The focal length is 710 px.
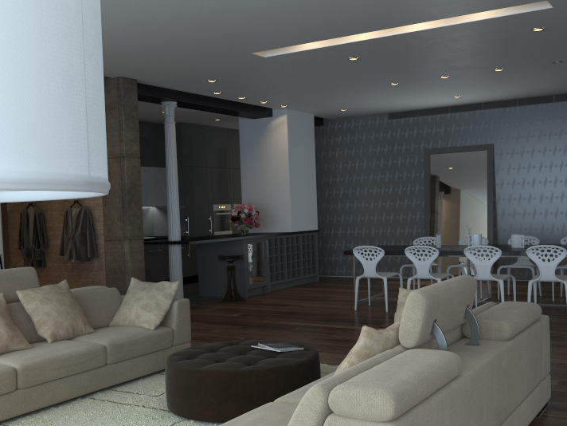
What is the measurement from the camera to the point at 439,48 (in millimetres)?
7674

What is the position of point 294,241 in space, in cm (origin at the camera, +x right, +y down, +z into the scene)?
(18, 49, 1211)

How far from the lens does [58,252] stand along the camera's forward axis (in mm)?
9378

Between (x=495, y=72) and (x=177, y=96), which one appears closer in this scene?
(x=495, y=72)

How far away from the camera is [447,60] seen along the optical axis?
8.33 m

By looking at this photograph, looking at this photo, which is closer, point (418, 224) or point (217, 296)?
point (217, 296)

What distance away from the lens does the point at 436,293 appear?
323 centimetres

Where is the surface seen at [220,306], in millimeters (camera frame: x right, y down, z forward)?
(-885, 1309, 9835)

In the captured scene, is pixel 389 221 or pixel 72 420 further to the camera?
pixel 389 221

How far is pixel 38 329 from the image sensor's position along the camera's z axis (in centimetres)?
526

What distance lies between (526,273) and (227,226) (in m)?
5.76

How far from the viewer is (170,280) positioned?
1000cm

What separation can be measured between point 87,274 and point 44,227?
0.99m

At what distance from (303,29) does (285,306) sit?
4.22 meters

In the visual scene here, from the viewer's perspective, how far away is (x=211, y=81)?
29.8ft

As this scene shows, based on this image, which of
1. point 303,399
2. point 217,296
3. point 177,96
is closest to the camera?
point 303,399

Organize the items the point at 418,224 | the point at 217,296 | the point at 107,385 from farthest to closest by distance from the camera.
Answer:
the point at 418,224 > the point at 217,296 > the point at 107,385

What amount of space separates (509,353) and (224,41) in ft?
14.6

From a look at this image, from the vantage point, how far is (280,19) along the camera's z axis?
6.27 meters

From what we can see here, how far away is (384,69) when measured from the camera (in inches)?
343

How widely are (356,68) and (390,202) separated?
4680 mm

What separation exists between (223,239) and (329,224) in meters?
3.76

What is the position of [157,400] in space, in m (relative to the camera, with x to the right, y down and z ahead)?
(-0.89, 1.31, 4.94)
